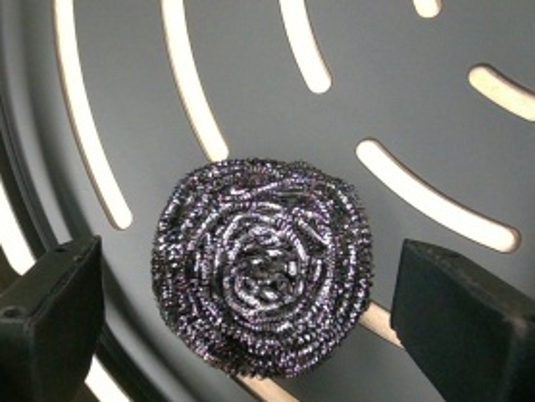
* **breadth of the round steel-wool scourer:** 2.2 inches
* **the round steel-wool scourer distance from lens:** 4.1 inches
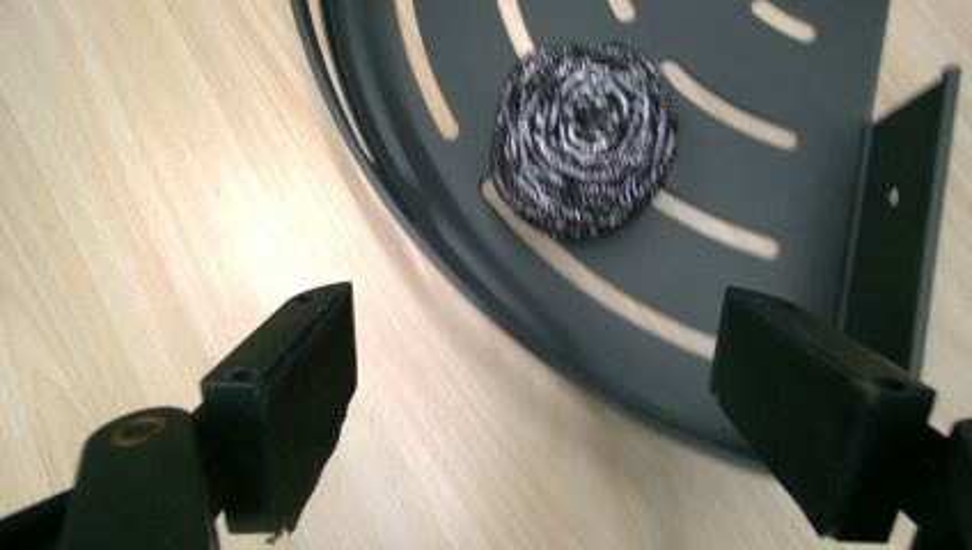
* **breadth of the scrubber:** 2.3 inches
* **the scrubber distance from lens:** 6.1 inches
